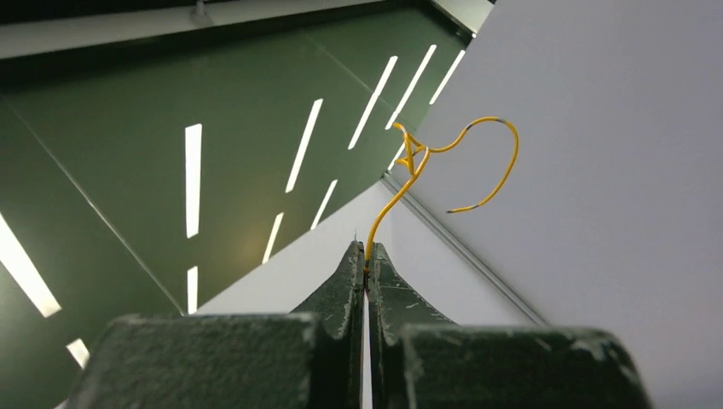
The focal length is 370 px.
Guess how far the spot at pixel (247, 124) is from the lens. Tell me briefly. Close to 1.42 m.
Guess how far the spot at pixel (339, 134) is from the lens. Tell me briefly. Close to 1.61 m.
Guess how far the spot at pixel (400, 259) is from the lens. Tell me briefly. Close to 1.00 m.
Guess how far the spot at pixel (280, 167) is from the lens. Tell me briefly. Close to 1.38 m.
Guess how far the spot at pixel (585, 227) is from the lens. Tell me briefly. Close to 0.83 m.
